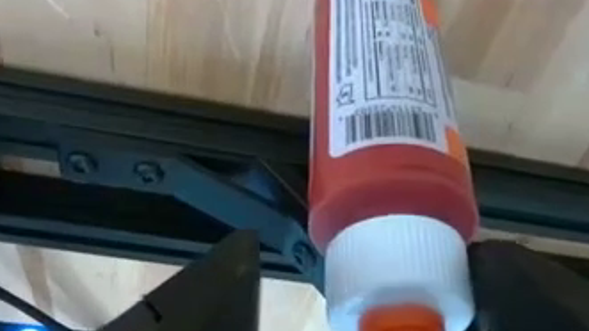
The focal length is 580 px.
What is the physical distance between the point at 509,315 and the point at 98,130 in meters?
0.130

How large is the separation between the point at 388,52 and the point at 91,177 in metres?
0.105

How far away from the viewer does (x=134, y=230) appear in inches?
8.68

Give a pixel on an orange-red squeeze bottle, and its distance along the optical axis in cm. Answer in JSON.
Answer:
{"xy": [383, 169], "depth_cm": 10.3}

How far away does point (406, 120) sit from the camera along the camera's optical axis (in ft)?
0.362

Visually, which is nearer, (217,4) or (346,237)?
(346,237)

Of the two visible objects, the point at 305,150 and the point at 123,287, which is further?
the point at 123,287

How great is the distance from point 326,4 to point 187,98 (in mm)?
62

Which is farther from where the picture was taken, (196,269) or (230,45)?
(230,45)

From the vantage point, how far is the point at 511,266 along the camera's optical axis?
89 millimetres

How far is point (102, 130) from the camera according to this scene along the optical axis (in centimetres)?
17.4

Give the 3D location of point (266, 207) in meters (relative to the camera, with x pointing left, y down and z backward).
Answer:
(0.008, 0.012, -0.173)

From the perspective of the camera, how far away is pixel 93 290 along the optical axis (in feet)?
0.960

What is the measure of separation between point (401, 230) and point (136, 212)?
0.481 ft

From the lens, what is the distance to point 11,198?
216mm

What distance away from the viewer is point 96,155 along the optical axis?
0.572 ft

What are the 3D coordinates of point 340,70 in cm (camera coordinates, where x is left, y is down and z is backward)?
(-1.0, -2.1, -12.6)

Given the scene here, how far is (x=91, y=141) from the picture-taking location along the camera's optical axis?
6.76 inches
